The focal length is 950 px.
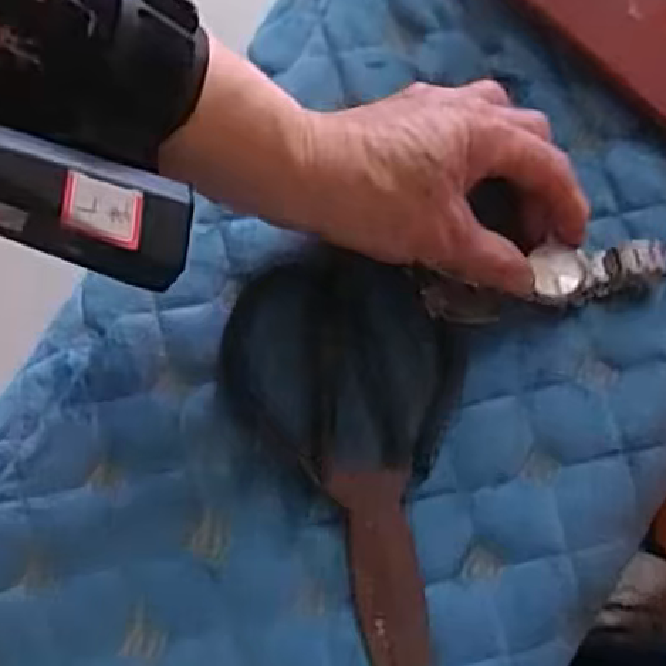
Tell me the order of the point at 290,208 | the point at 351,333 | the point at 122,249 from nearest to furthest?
the point at 122,249, the point at 290,208, the point at 351,333

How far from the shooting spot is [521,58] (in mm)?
457

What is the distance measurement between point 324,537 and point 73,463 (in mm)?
110

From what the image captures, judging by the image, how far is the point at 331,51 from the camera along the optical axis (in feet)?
1.50

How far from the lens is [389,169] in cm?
35.4

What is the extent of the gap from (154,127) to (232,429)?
0.14m

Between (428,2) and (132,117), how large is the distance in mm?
201

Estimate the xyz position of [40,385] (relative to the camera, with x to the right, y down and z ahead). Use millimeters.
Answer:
(-128, 23, 410)

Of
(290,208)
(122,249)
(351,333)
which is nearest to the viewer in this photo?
(122,249)

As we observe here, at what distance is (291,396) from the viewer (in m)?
0.40

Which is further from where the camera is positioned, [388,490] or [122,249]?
[388,490]

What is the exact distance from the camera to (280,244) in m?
0.42

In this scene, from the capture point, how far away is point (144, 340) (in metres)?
0.41

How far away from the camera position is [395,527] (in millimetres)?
384

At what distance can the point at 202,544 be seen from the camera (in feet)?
1.25

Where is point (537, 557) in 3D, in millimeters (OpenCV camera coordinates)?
(85, 94, 388)

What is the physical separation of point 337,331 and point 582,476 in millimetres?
121

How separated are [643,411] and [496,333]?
2.84 inches

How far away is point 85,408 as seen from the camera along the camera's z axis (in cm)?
40.0

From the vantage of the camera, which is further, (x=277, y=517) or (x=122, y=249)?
(x=277, y=517)

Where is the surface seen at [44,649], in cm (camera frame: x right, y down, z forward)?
(-11.7, 12.8, 36.9)

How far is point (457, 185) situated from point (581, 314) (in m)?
0.09

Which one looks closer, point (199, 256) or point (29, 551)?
point (29, 551)
